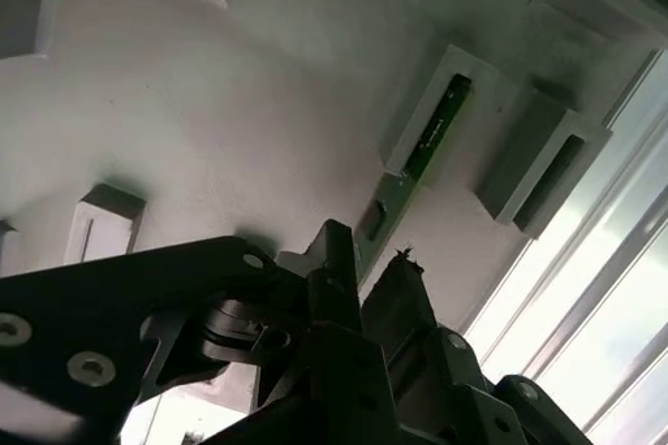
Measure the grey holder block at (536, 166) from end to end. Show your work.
Real span ≈ 3.3 cm
Edges: (506, 222), (568, 110)
Span in the image = √((568 - 506)² + (222 - 110)²) = 128 px
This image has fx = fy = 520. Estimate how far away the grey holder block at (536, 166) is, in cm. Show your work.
Depth = focal length · real span / span in the image = 520 · 3.3 / 128 = 13.4 cm
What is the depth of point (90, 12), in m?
0.140
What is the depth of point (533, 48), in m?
0.147
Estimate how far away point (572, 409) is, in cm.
22.8
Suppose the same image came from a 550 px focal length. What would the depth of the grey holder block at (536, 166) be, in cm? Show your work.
Depth = focal length · real span / span in the image = 550 · 3.3 / 128 = 14.2 cm
